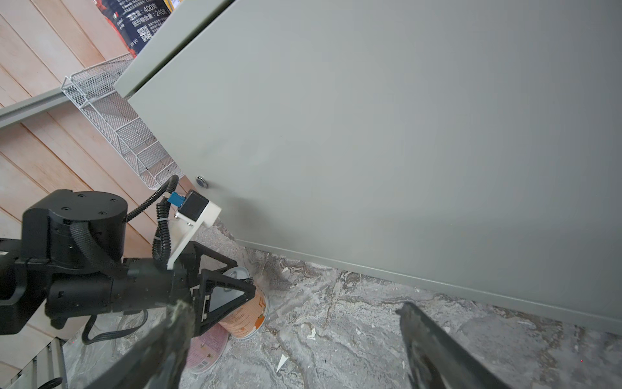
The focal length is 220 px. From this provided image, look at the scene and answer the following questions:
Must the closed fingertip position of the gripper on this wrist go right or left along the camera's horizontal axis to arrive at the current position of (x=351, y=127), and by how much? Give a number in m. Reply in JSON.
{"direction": "right", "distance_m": 0.047}

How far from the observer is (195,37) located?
0.21m

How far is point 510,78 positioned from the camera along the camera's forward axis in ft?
0.38

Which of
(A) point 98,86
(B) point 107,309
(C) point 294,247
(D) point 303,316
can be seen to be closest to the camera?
(B) point 107,309

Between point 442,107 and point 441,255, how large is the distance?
148 mm

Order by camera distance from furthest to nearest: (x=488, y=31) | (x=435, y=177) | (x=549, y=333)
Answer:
(x=549, y=333) > (x=435, y=177) > (x=488, y=31)

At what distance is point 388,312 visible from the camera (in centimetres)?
26.6

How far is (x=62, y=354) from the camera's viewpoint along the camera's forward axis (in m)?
0.49

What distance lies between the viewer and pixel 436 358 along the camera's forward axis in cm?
7.3

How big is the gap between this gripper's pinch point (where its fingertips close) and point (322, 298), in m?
0.25

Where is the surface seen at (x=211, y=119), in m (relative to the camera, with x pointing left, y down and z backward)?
(0.101, -0.080, -0.263)

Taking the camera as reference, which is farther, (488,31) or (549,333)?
(549,333)

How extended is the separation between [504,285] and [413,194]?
0.415 feet

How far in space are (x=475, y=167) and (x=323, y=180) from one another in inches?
5.03

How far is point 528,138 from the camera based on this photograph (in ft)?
0.42

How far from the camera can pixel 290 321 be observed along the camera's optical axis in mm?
312

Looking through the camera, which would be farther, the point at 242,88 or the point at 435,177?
the point at 242,88

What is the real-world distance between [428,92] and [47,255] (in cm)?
33.8

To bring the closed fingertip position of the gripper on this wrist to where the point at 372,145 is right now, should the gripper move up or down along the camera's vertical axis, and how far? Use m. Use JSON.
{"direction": "up", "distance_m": 0.085}

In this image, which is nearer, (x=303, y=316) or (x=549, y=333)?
(x=549, y=333)

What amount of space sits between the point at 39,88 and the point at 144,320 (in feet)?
1.89

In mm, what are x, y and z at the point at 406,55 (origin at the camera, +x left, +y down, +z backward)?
(-67, -77, -132)

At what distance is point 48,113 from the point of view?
53.0 centimetres

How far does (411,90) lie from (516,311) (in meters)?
0.24

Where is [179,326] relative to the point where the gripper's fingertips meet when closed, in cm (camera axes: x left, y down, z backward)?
(4.2, -0.3, 1.3)

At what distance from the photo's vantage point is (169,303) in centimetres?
24.9

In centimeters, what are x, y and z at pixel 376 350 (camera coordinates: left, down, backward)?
(-9.1, 16.8, -24.3)
